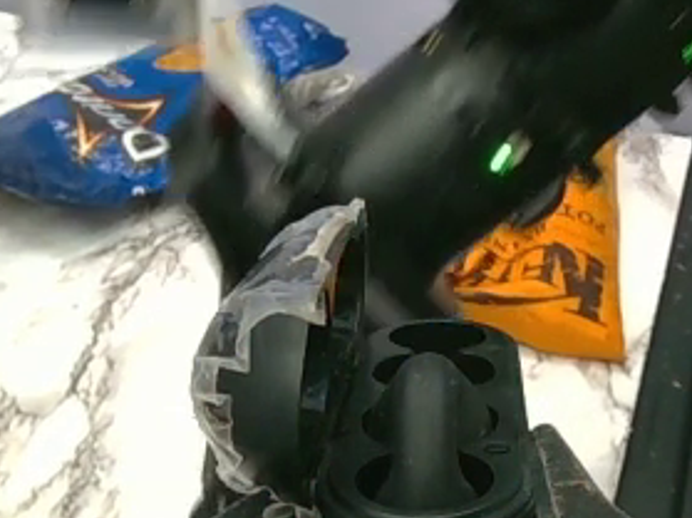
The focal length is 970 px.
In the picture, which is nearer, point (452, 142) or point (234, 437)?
point (234, 437)

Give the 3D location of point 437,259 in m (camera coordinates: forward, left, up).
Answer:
(0.265, -0.025, 0.000)

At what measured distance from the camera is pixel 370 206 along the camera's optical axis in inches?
10.04

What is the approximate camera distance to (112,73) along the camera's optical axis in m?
0.80

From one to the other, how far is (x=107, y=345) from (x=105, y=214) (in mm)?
137

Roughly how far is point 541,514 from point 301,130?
0.556 feet

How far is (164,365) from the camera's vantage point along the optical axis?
0.57 meters

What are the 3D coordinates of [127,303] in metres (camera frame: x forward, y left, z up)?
(0.621, 0.132, -0.028)

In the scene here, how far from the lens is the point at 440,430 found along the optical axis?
0.343 ft

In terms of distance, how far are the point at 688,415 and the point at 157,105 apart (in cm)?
44.8

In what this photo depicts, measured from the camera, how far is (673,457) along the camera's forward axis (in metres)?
0.50

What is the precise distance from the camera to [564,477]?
113mm

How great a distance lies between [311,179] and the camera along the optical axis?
242 millimetres

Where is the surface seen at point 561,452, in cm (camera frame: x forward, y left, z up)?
(12.4, -2.8, -2.5)

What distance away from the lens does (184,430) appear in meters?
0.53

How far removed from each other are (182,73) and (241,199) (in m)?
0.54

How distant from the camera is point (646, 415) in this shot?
52.8cm

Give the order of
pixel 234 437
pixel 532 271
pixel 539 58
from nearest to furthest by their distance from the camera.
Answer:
pixel 234 437, pixel 539 58, pixel 532 271

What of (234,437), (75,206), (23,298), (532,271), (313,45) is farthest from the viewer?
(313,45)

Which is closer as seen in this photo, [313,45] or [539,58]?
[539,58]

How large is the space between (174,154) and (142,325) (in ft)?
1.14

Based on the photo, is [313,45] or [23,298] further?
[313,45]

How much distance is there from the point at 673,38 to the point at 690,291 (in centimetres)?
40.0
